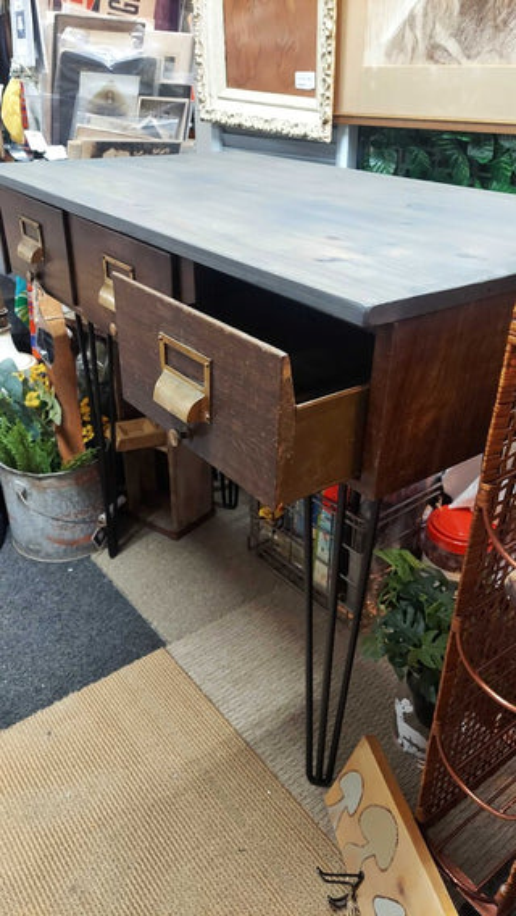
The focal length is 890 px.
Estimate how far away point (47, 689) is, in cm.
139.8
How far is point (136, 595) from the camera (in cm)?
159.7
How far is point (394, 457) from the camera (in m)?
0.886
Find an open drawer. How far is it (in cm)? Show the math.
Location: (247, 391)
Edge pixels: (118, 326), (360, 449)
Apparent size = sqrt((360 - 118)^2 + (449 - 326)^2) = 271 px
True size ≈ 27.0 cm
Distance from the camera = focal length * true size / apparent size = 890 * 27.0 / 271 = 88.7 cm
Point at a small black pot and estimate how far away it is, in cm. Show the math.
Location: (420, 700)
Edge pixels: (408, 671), (429, 726)
Apparent size = sqrt((429 - 408)^2 + (726 - 671)^2) = 59 px
True size ≈ 8.1 cm
Distance from the camera = focal length * true size / apparent size = 890 * 8.1 / 59 = 122.2 cm
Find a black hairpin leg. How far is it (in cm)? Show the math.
Location: (332, 736)
Edge pixels: (316, 784), (345, 487)
Apparent size = sqrt((345 - 316)^2 + (784 - 487)^2) = 298 px
True size ≈ 42.0 cm
Distance from the camera = focal length * true size / apparent size = 890 * 42.0 / 298 = 125.4 cm
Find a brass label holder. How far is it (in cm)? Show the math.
Location: (183, 386)
Edge pixels: (166, 334), (195, 421)
Apparent size = sqrt((195 - 166)^2 + (421 - 334)^2) = 92 px
True size ≈ 9.5 cm
Distance from the camera = focal length * true size / apparent size = 890 * 9.5 / 92 = 91.9 cm
